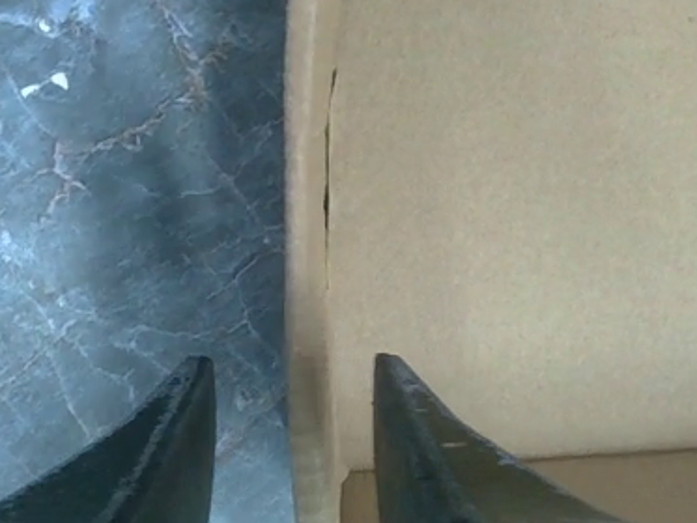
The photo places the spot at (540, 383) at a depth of 19 cm.
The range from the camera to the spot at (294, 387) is 17 cm.
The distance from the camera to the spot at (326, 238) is 17 cm.
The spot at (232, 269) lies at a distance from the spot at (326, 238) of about 2 cm.
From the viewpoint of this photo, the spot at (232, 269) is 17 cm away.
